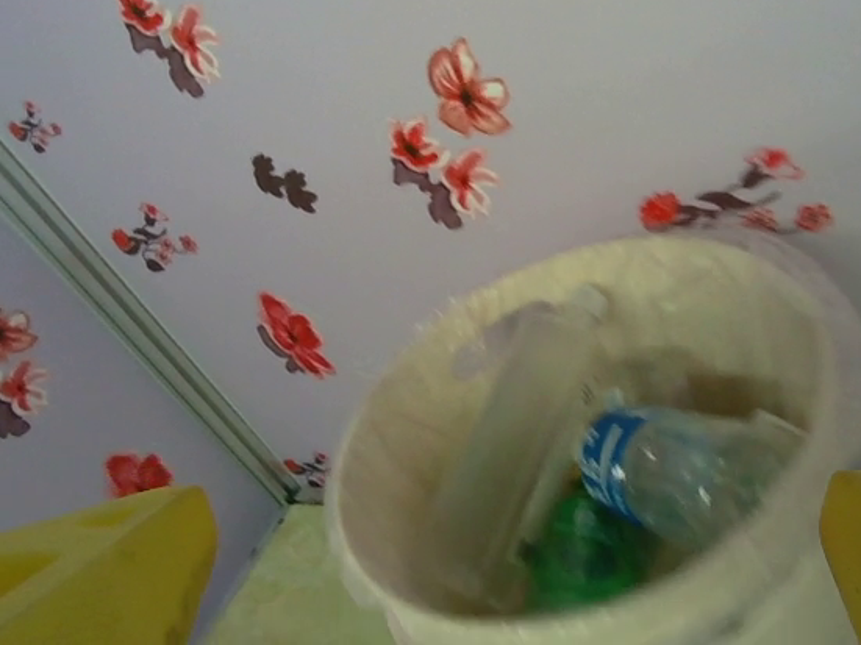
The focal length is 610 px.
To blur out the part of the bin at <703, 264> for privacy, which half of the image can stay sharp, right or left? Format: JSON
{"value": "left"}
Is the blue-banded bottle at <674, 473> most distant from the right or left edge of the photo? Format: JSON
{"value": "left"}
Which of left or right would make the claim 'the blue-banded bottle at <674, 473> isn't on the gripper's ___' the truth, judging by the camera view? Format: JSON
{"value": "left"}
